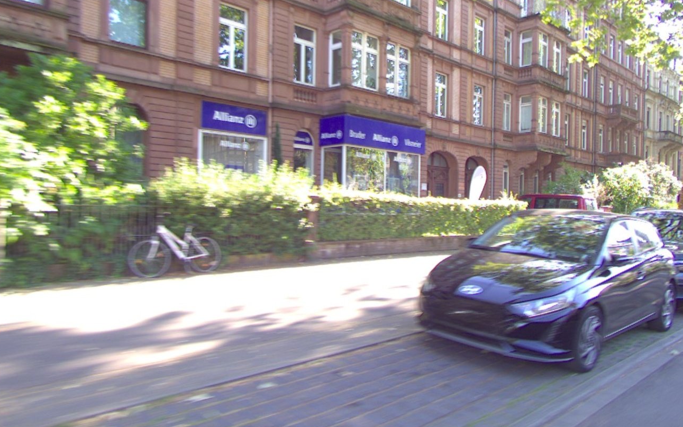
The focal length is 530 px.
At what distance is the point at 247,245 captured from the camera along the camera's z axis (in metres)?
10.9

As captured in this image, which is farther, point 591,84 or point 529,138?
point 591,84

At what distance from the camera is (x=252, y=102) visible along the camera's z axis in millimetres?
17946

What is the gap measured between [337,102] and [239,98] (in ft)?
13.1

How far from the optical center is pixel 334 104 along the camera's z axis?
1988cm

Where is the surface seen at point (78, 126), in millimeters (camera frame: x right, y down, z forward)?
(-5516, -1769, 10843)

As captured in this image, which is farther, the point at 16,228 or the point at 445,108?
the point at 445,108

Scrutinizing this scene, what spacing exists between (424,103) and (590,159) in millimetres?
20573

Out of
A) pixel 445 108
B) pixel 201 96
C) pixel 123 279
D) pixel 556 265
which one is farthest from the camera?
pixel 445 108

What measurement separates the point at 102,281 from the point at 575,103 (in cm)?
3620

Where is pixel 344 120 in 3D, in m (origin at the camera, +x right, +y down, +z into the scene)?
(0.11, -3.24, 19.12)

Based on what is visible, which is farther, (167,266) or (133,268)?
(167,266)

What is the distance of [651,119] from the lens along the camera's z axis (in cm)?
5023

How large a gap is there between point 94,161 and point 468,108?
22033 mm

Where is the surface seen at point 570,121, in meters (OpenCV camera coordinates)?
(16.10, -6.25, 37.50)

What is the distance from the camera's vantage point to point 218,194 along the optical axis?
33.9 feet

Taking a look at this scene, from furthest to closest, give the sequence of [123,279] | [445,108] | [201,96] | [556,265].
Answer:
[445,108] → [201,96] → [123,279] → [556,265]

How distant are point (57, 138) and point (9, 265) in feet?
8.22

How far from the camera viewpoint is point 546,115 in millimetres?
31956

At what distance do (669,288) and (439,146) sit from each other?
1971 cm

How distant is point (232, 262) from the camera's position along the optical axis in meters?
10.7

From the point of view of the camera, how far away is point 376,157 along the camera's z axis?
76.8ft

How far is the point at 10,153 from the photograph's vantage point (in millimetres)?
8933
